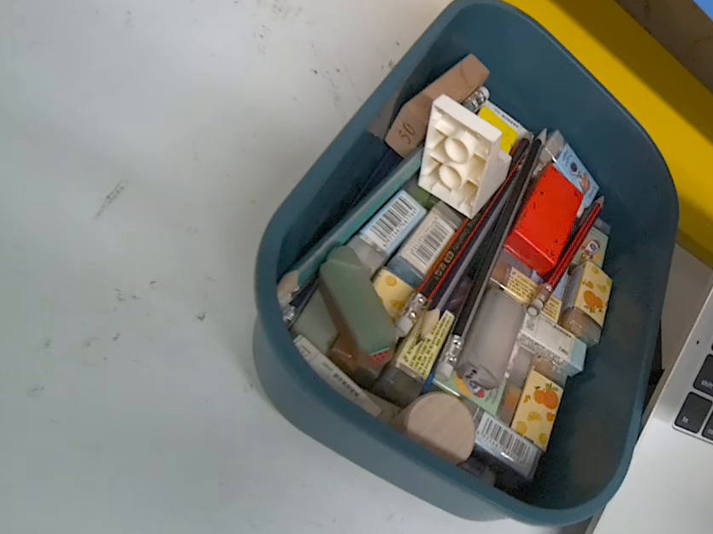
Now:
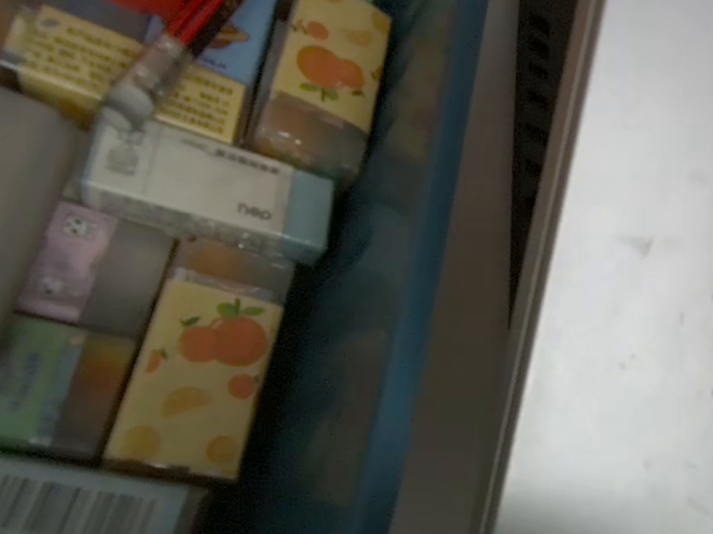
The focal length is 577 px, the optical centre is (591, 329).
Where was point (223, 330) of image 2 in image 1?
[546, 393]
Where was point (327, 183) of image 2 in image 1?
[584, 344]
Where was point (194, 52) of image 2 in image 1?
[552, 289]
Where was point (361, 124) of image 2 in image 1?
[600, 322]
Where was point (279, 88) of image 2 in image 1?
[576, 305]
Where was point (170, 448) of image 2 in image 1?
[529, 432]
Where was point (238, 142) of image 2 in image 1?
[559, 324]
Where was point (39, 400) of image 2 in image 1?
[496, 403]
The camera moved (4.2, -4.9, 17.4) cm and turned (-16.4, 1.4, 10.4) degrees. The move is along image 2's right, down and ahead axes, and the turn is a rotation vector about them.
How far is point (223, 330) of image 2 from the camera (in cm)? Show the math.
Match in image 1: (546, 393)
Lens distortion: small
Without the rotation = (546, 393) rotated by (16.4, -1.4, -10.4) degrees = (529, 236)
Shift in x = 529 - 223 = 306 px
Pixels from centre = 529 - 591 = -62 px
Depth = (focal length * move right - pixels from centre * move ahead) / shift = (577 * 4.2 - (-62) * 17.4) / 306 = (2423.4 - (-1078.8)) / 306 = 3502.2 / 306 = 11.4 cm
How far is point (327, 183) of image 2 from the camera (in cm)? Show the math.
Match in image 1: (584, 344)
Lens distortion: small, but non-square pixels can throw off triangulation
Depth by eye: about 13.0 cm
